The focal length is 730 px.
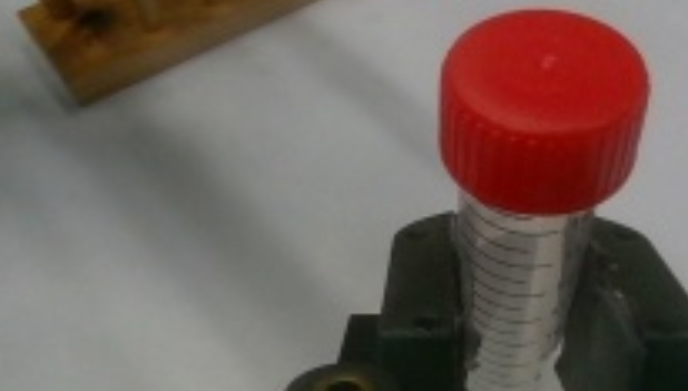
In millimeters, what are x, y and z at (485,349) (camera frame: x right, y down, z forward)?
(18, 20, 92)

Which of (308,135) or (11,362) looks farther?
(308,135)

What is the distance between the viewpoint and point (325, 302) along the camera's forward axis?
9.88 inches

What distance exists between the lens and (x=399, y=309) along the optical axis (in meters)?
0.079

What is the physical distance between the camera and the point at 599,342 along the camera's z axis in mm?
80

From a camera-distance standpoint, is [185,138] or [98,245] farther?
[185,138]

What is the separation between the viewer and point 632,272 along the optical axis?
8.2cm

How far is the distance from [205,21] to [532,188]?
30.5 cm

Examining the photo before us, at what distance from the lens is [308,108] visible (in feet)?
1.050

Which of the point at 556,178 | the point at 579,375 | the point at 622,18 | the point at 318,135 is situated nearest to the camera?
the point at 556,178

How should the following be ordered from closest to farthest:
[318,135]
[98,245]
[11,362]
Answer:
[11,362] < [98,245] < [318,135]

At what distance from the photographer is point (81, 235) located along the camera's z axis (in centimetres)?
28.7

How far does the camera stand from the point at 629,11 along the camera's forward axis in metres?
0.340

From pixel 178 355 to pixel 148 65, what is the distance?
0.152 meters

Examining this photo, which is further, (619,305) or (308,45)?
(308,45)

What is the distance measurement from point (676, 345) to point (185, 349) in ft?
0.656

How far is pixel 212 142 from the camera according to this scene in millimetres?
313

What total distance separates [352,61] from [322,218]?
0.094m

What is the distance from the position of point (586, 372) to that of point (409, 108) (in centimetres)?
23.5

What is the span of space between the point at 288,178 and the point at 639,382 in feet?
0.758

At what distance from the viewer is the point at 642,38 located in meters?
0.326

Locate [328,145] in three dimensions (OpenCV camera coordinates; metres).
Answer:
(-0.005, -0.020, 0.304)

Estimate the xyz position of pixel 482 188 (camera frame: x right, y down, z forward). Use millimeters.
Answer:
(13, -1, 68)
